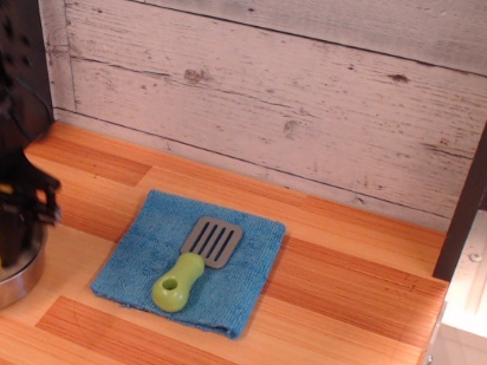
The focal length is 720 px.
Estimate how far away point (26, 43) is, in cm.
40.6
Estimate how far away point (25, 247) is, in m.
0.474
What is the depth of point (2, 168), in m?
0.432
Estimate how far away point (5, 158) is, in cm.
43.3
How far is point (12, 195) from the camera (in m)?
0.431
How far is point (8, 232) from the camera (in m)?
0.438
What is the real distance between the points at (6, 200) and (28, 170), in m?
0.023
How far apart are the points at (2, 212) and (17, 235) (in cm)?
1.7
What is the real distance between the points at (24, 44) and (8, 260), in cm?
13.2
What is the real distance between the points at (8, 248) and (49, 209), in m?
0.038
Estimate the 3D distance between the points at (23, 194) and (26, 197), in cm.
0.4
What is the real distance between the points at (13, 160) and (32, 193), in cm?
2.4
